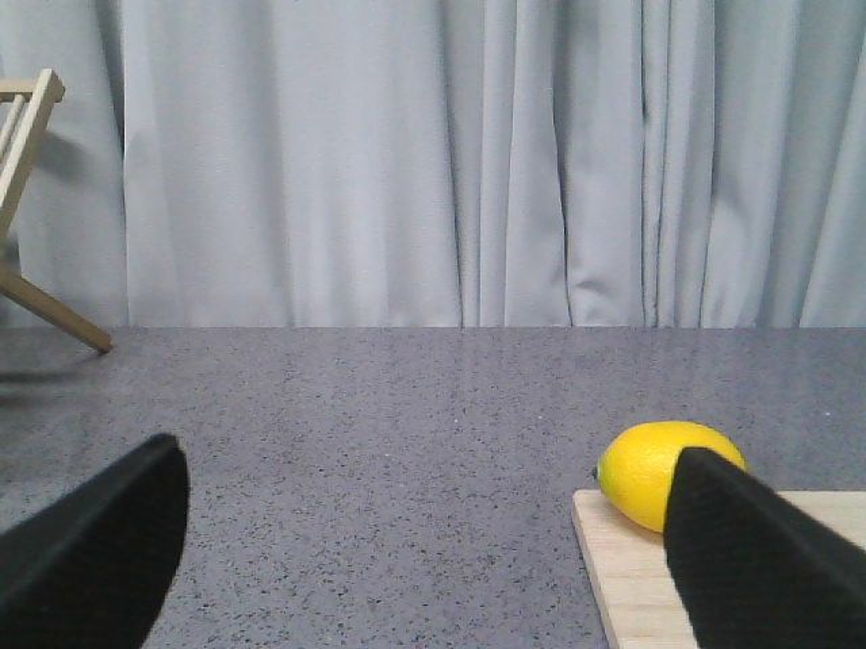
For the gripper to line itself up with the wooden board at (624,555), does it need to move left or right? Right
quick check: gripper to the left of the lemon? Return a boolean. True
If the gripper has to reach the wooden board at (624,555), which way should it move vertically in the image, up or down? Down
